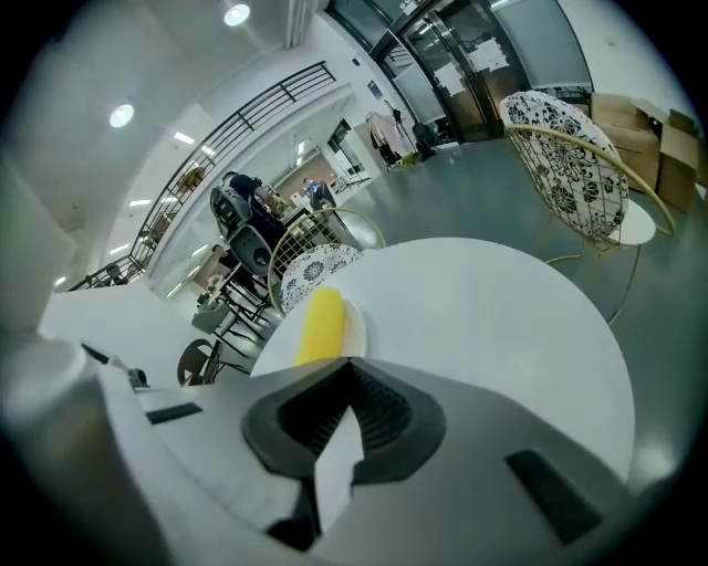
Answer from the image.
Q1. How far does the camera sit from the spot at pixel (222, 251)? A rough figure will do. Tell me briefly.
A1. Approximately 2.5 m.

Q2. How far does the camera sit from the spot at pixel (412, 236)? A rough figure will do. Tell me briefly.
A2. Approximately 1.7 m.

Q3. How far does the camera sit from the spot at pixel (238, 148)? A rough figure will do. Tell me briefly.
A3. Approximately 2.9 m.

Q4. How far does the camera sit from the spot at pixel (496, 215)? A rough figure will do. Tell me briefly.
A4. Approximately 1.2 m.

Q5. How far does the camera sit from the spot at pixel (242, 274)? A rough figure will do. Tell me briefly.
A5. Approximately 2.5 m.

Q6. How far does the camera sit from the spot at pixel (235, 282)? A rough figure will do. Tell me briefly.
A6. Approximately 2.4 m.

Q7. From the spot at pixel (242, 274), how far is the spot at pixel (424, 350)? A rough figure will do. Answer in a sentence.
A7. My estimate is 3.0 m.

